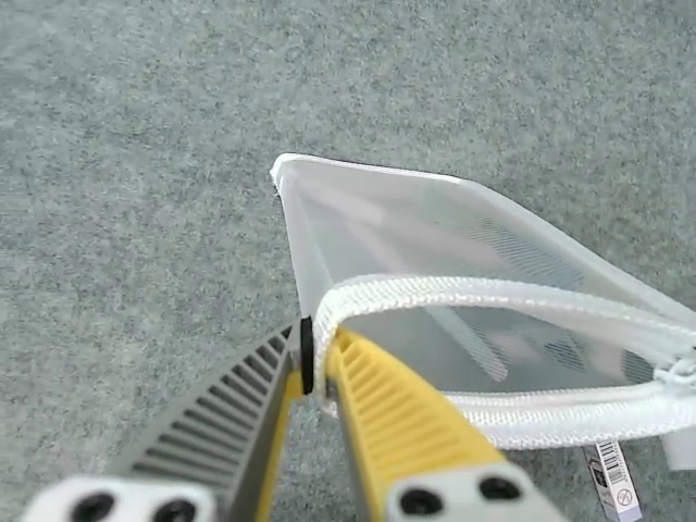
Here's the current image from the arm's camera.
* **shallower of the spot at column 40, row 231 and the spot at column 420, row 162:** The spot at column 40, row 231.
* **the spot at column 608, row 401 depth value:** 14 cm.
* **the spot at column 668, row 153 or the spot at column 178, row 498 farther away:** The spot at column 668, row 153.
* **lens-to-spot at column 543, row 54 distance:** 35 cm.
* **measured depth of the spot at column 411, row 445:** 9 cm.
